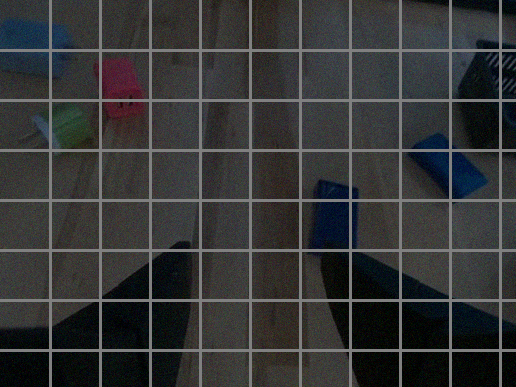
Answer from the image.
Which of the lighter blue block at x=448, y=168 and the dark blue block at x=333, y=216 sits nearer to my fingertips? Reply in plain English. It's the dark blue block that's closer.
